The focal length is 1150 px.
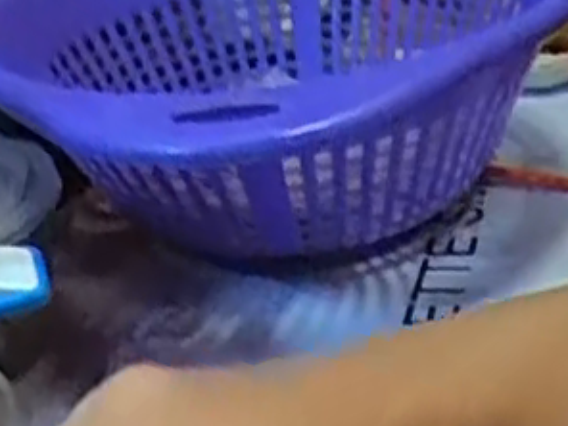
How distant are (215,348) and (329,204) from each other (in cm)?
7.0

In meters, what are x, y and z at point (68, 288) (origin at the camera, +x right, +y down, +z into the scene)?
(-0.092, 0.032, 0.495)

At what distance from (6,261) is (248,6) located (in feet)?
0.964

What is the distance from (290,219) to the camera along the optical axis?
432 mm

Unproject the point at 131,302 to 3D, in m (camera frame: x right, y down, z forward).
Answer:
(-0.063, 0.037, 0.476)

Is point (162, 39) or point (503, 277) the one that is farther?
point (162, 39)

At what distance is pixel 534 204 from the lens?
0.501 meters

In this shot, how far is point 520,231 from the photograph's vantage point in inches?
19.17

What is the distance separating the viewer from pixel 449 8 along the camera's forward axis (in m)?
0.575

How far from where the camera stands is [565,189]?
50.1cm

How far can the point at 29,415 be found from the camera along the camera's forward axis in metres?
0.410

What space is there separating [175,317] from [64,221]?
0.380ft

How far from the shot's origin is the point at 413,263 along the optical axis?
47.0 centimetres

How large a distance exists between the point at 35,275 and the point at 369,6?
0.316 m

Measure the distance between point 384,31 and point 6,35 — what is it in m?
0.193

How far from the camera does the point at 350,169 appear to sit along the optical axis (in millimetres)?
414

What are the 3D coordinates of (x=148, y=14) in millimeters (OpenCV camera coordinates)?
(-68, -100, 586)

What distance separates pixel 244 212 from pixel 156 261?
8.0cm

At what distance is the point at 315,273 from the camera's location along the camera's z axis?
47.6 centimetres

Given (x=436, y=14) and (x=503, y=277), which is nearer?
(x=503, y=277)
